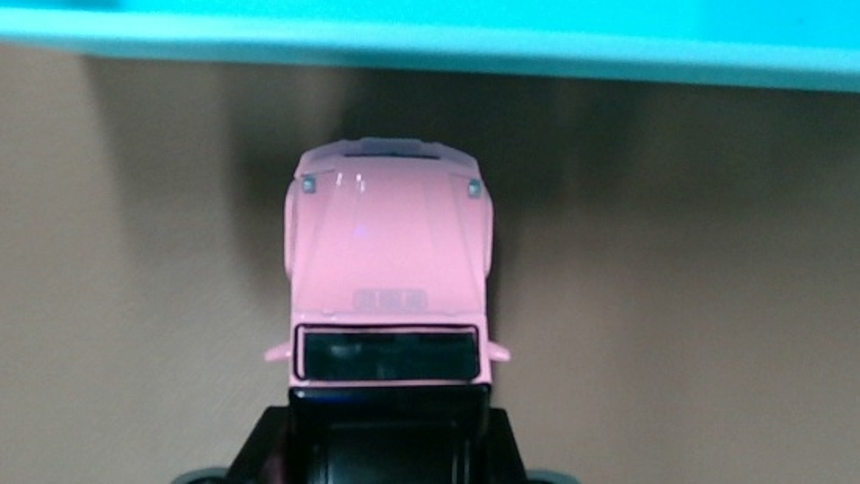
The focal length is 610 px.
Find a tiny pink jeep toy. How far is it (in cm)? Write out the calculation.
Position in the image: (388, 216)
Edge pixels: (386, 139), (386, 384)
Span in pixels = 384 − 139 = 245 px
True span ≈ 6.2 cm
Distance from the camera = focal length × true span ÷ span in pixels = 610 × 6.2 ÷ 245 = 15.4 cm
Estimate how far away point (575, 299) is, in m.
0.205
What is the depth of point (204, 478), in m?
0.120
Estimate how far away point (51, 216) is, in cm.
18.6
